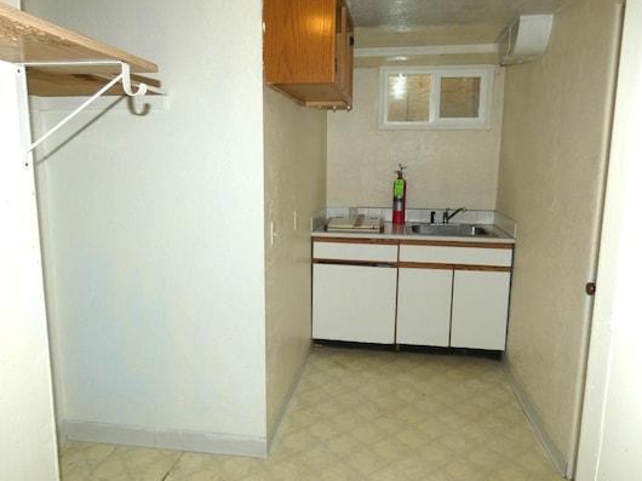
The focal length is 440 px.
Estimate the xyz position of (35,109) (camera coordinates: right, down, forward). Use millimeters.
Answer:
(-1253, -576, 1947)

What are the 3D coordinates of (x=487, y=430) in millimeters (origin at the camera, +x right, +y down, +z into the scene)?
(875, 995, 2321)

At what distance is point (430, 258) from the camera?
2977 mm

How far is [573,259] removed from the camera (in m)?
1.92

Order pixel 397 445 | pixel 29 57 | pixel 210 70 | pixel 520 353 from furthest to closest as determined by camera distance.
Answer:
1. pixel 520 353
2. pixel 397 445
3. pixel 210 70
4. pixel 29 57

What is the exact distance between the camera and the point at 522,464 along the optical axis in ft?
6.79

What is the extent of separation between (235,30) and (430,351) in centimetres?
246

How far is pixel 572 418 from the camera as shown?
191cm

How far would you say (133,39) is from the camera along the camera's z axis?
1869 millimetres

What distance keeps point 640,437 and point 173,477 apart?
1.84 metres

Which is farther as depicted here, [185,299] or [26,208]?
[185,299]

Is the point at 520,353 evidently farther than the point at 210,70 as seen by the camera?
Yes

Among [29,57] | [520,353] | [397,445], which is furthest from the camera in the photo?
[520,353]

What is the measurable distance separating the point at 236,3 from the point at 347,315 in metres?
2.08

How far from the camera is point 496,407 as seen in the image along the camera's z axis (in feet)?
8.32

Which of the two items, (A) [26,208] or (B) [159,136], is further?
(B) [159,136]

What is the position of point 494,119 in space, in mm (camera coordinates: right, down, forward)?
(1334, -930, 3330)

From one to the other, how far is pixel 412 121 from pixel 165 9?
2148 millimetres

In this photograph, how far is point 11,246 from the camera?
42.9 inches

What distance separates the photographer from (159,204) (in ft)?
6.51

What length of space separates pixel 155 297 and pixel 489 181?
262cm

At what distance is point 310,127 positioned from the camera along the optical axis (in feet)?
9.44

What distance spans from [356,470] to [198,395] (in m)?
0.81
